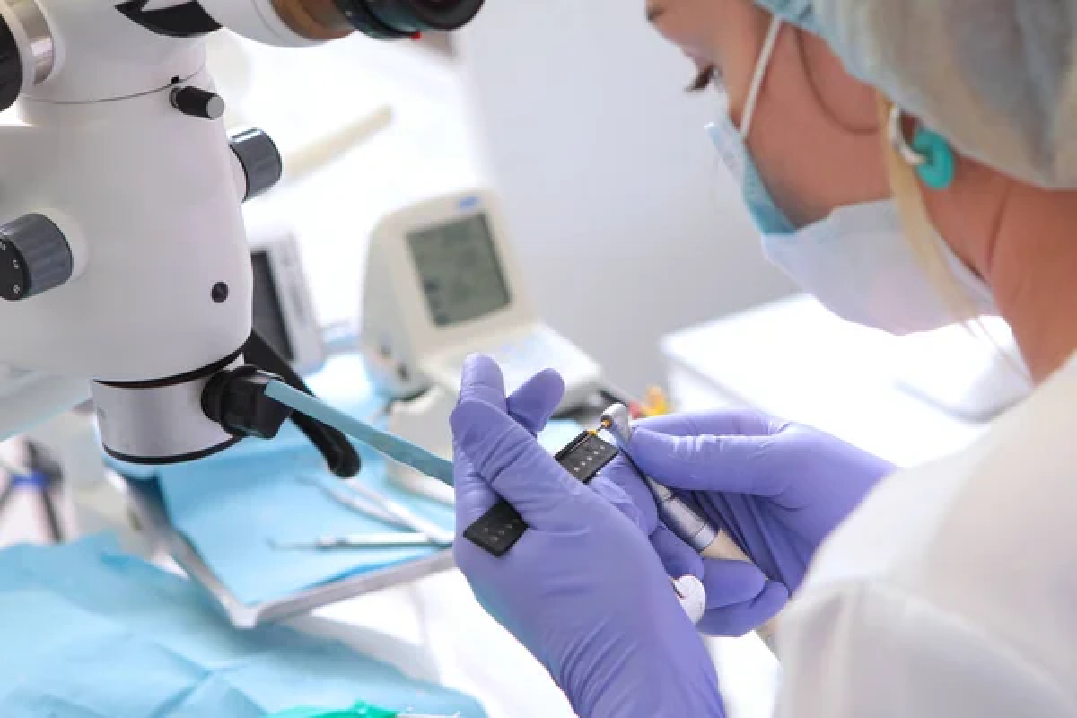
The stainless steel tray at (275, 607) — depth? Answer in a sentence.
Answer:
The depth is 105.0 centimetres.
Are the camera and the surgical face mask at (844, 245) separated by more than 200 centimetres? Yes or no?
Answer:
No.
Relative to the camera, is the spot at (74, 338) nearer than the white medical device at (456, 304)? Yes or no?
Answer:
Yes.
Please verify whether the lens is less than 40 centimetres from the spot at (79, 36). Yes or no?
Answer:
No.
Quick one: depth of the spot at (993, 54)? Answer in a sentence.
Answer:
It's roughly 74.1 centimetres from the lens.
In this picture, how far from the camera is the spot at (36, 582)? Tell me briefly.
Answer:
Somewhere near 106.5 centimetres.
